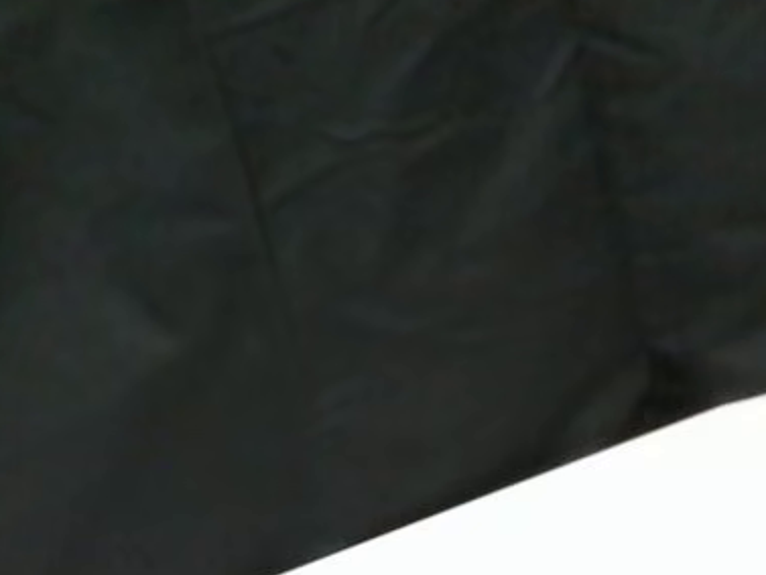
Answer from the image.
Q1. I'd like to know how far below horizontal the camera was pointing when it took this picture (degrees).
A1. 11

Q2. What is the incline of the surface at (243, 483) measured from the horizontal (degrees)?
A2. 82

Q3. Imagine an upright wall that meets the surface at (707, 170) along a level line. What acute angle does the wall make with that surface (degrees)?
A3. 6

